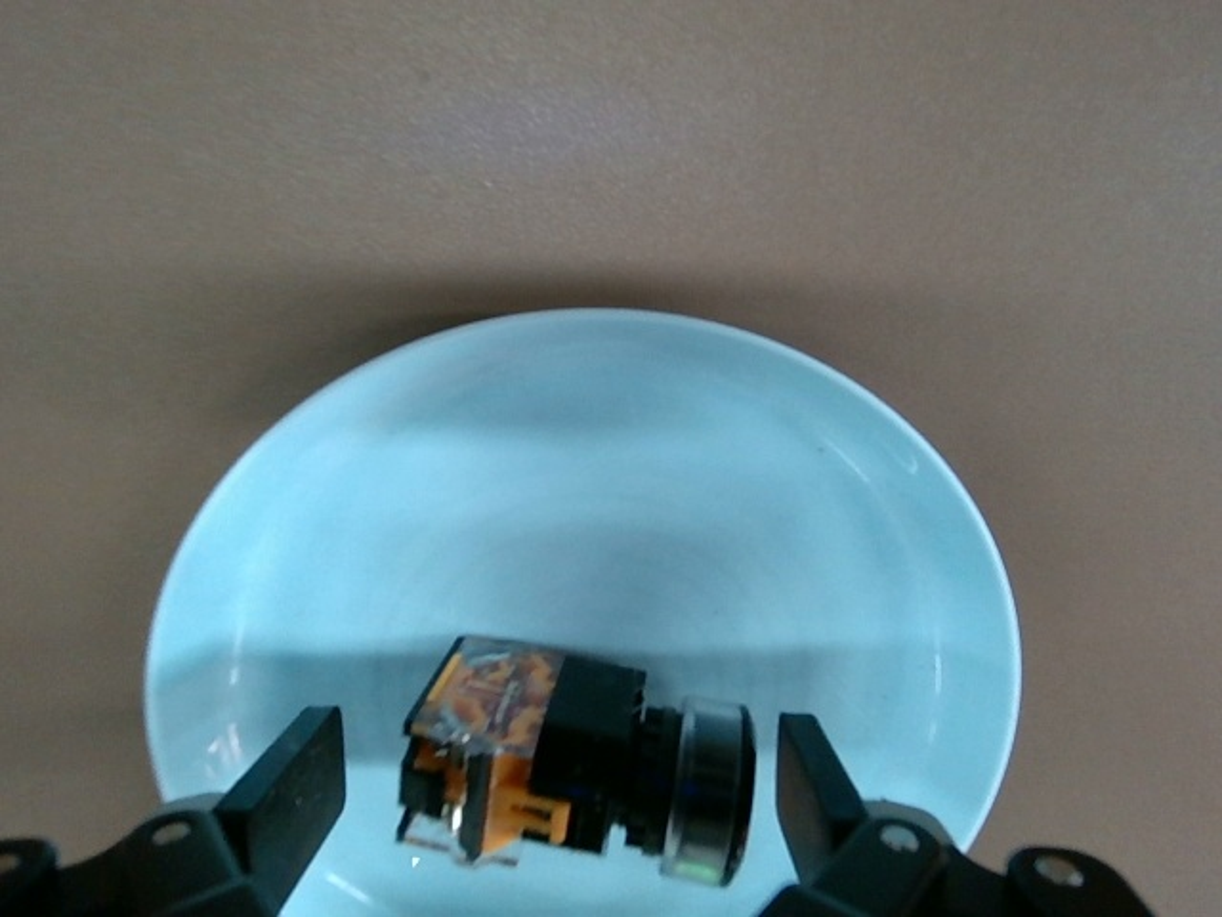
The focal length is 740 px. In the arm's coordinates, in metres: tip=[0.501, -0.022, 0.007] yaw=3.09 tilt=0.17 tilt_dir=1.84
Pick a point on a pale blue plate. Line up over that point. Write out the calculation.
Pale blue plate: pixel (573, 476)
Going straight down, the gripper lands at: (567, 730)
Gap right in the image ≈ 0.002 m
Gap up in the image ≈ 0.056 m
Image right, in the arm's axes = (cos(yaw), sin(yaw)) = (cos(3.09), sin(3.09)) = (-0.999, 0.052)
Image up, in the arm's axes = (-sin(yaw), cos(yaw)) = (-0.052, -0.999)
Move = gap right × image right + gap up × image up = 0.002 × (-0.999, 0.052) + 0.056 × (-0.052, -0.999) = (-0.005, -0.056) m
New position = tip + move = (0.501, -0.022) + (-0.005, -0.056) = (0.496, -0.078) m
Distance to move = √((-0.005)² + (-0.056)²) = 0.056 m
Lined up before the move (within 0.02 m)? 0.056 ≥ 0.02, so no
